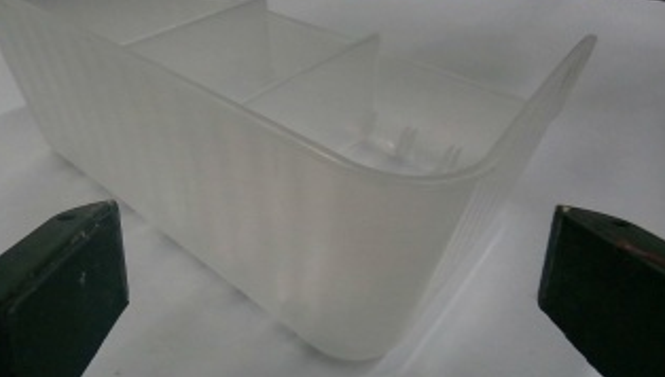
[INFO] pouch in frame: no
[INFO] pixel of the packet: not in view
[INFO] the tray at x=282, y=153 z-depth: 11.7 centimetres
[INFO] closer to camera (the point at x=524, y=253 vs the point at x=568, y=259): the point at x=568, y=259
